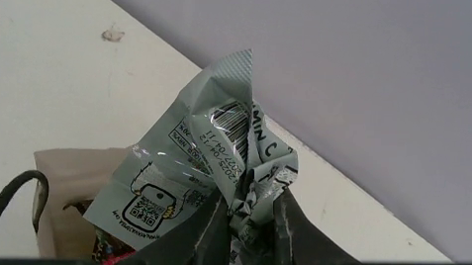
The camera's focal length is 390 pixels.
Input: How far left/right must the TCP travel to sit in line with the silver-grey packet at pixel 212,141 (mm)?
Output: 12 mm left
